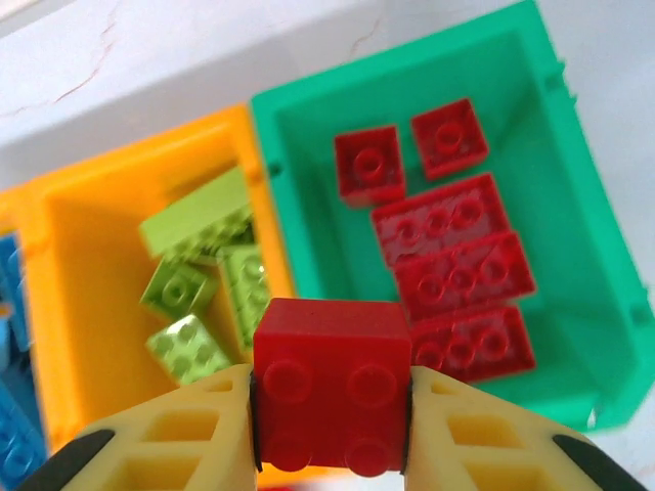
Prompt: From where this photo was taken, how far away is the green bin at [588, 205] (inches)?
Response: 6 inches

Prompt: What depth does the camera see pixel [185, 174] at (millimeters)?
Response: 207 millimeters

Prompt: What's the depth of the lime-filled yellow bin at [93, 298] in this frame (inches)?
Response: 8 inches

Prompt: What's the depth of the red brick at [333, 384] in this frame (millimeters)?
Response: 80 millimeters

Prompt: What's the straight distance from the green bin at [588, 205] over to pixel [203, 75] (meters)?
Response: 0.24 meters

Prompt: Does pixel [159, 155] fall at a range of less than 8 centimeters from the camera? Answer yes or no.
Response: no

